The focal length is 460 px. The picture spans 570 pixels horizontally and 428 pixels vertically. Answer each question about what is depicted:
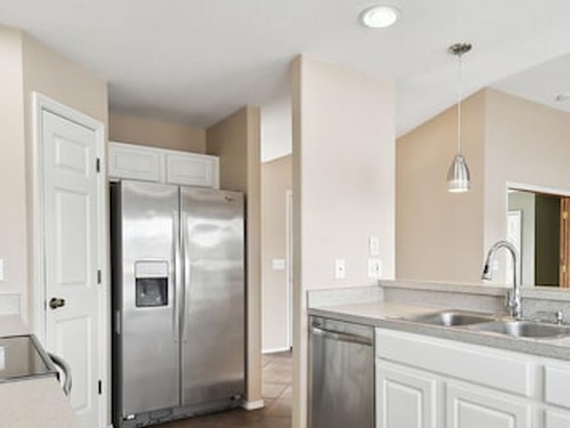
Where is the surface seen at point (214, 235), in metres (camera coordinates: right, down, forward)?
(-0.52, 0.17, 3.62)

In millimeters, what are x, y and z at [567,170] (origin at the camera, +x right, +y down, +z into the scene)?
(3420, -528, 5337)

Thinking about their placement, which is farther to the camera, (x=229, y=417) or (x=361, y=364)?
(x=229, y=417)

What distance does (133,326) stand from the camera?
3.29 meters

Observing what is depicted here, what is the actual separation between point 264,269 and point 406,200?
1.86 meters

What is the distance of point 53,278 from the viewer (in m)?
2.82

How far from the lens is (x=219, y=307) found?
361 centimetres

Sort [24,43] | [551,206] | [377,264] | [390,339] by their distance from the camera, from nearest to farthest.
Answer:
[390,339]
[24,43]
[377,264]
[551,206]

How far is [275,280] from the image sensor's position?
5653 mm

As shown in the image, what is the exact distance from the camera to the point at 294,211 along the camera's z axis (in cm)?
286

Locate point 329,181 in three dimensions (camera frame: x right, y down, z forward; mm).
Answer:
(290, -200, 2908)

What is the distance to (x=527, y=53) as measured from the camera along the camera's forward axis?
2.83 metres

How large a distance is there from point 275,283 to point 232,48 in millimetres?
3422

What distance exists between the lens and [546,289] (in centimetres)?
215

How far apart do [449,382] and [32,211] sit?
7.51ft

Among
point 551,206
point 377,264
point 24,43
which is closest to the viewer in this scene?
point 24,43

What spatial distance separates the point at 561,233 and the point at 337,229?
13.7 ft

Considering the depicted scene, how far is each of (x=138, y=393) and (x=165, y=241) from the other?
3.52 feet

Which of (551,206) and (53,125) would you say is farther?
(551,206)

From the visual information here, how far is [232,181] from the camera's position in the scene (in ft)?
13.1

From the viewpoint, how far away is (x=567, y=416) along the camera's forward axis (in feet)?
4.75

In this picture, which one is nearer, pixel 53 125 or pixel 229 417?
pixel 53 125

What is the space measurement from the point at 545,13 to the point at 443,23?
0.50 metres
